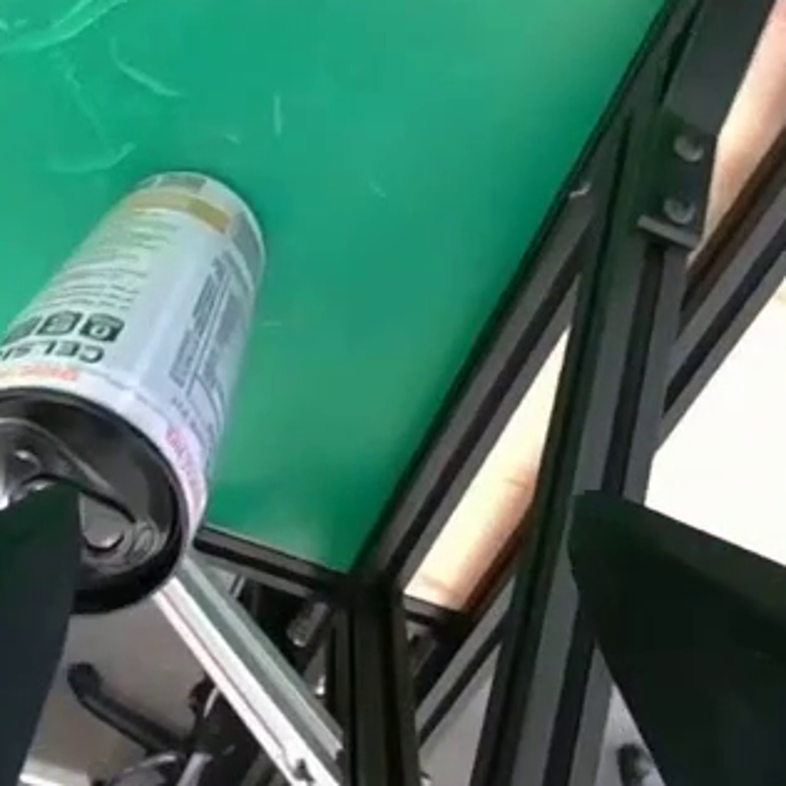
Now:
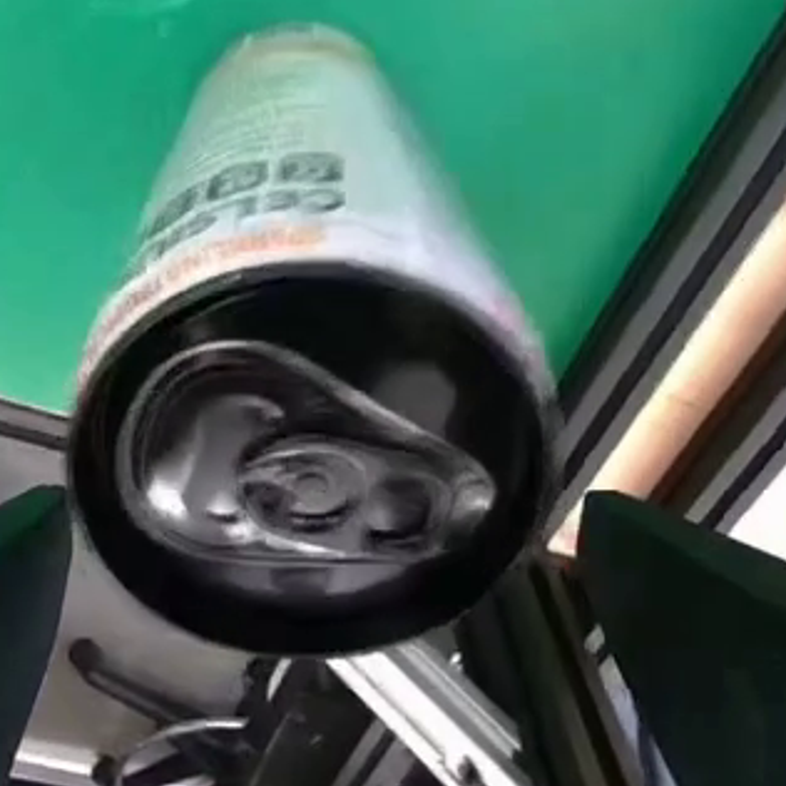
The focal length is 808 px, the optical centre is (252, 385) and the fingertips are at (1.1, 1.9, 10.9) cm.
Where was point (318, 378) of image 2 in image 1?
[71, 461]
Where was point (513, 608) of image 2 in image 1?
[360, 641]
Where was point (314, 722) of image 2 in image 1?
[226, 735]
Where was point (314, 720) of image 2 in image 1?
[226, 733]
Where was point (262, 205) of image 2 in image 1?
[57, 348]
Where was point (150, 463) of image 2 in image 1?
out of view
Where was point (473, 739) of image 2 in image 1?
[307, 743]
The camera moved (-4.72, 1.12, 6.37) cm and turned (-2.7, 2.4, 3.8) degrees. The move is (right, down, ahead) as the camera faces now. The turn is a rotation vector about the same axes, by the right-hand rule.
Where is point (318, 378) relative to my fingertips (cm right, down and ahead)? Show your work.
Same point in image 1: (71, 461)
Lens distortion: small
Without the rotation = (71, 461) rotated by (2.7, -2.4, -3.8) degrees = (40, 436)
Parallax in x = 40 - 318 = -278 px
Pixels from centre = 40 - 252 = -212 px
Depth = (focal length × move right - pixels from centre × move ahead) / parallax = (808 × (-4.72) - (-212) × 6.37) / (-278) = (-3813.76 - (-1350.44)) / (-278) = -2463.32 / (-278) = 8.9 cm
Right of the camera = (x - centre x) × depth / focal length = (318 - 252) × 8.9 / 808 = 0.7 cm
Down from the camera = (y - centre y) × depth / focal length = (378 - 385) × 8.9 / 808 = -0.1 cm
From the fingertips = (right, down, depth) - fingertips = (0.7, -0.1, 8.9) - (1.1, 1.9, 10.9) = (-0.4, -2.0, -2.0) cm
Between the fingers? no
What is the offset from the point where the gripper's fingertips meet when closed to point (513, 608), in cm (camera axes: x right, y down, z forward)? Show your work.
Same point in image 1: (360, 641)
Lens distortion: small
Without the rotation = (360, 641) rotated by (2.7, -2.4, -3.8) degrees = (340, 592)
Parallax in x = 340 - 513 = -173 px
Pixels from centre = 340 - 252 = 88 px
Depth = (focal length × move right - pixels from centre × move ahead) / parallax = (808 × (-4.72) - 88 × 6.37) / (-173) = (-3813.76 - 560.56) / (-173) = -4374.32 / (-173) = 25.3 cm
Right of the camera = (x - centre x) × depth / focal length = (513 - 252) × 25.3 / 808 = 8.2 cm
Down from the camera = (y - centre y) × depth / focal length = (608 - 385) × 25.3 / 808 = 7.0 cm
From the fingertips = (right, down, depth) - fingertips = (8.2, 7.0, 25.3) - (1.1, 1.9, 10.9) = (7.1, 5.1, 14.4) cm
Between the fingers? no
